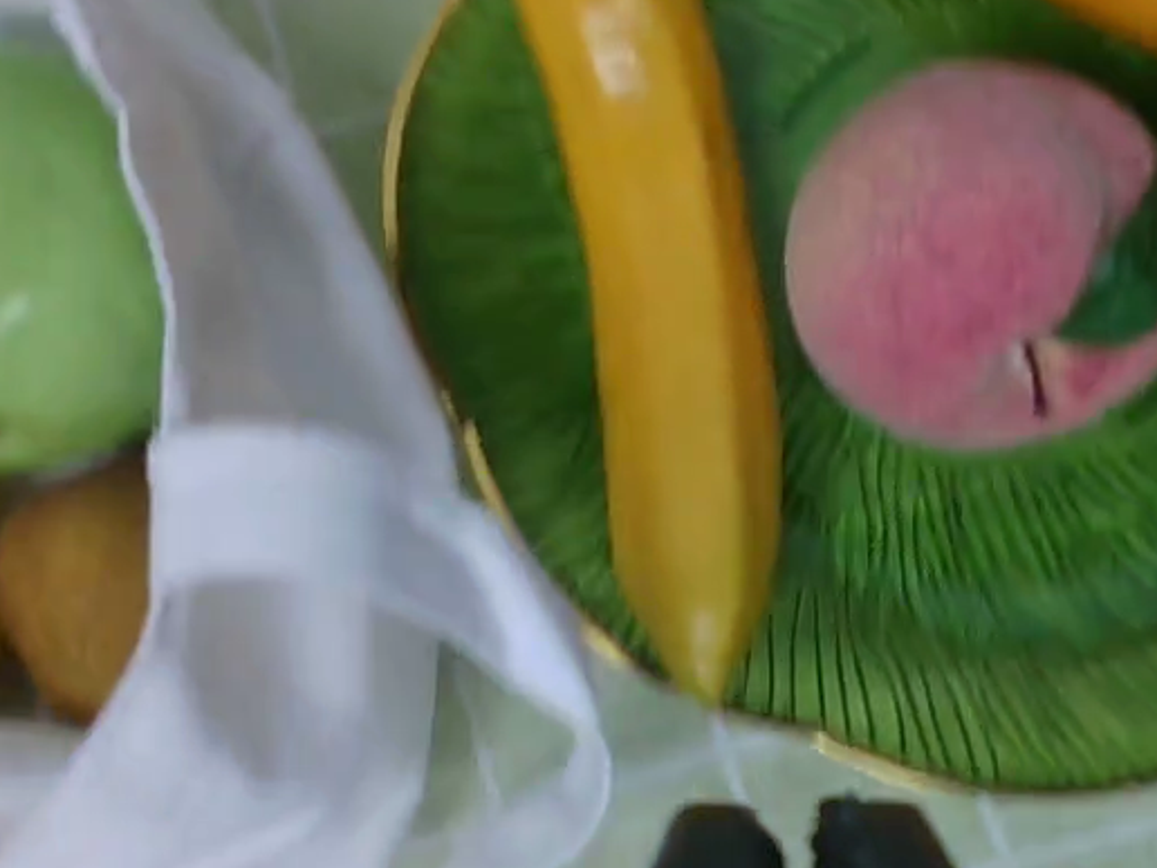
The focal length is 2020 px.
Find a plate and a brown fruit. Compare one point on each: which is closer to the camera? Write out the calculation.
Plate: pixel (1061, 653), depth: about 41.5 cm
Brown fruit: pixel (75, 584), depth: about 35.7 cm
Comparison: 35.7 < 41.5
Answer: brown fruit
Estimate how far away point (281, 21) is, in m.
0.436
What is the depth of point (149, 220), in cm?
31.2
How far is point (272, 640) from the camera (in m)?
0.320
